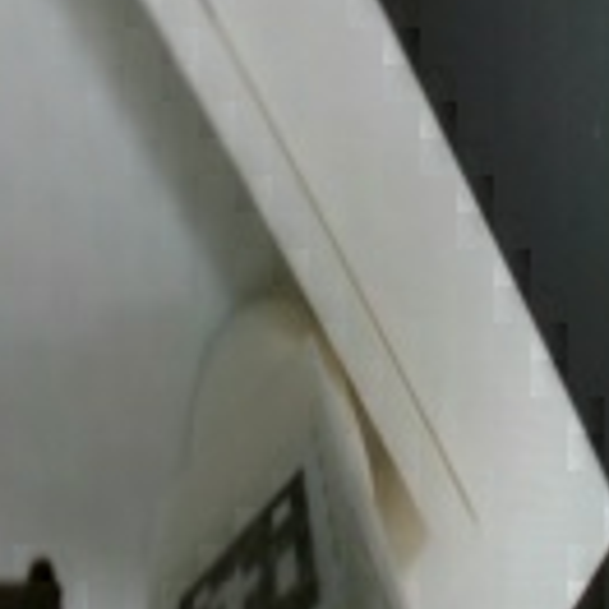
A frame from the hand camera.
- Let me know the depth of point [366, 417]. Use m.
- About 0.130 metres.
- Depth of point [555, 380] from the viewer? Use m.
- It's 0.129 metres away.
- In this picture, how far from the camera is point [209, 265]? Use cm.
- Looks like 14.5 centimetres.
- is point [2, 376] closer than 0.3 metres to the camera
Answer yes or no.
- yes
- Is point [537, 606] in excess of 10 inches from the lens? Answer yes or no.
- no
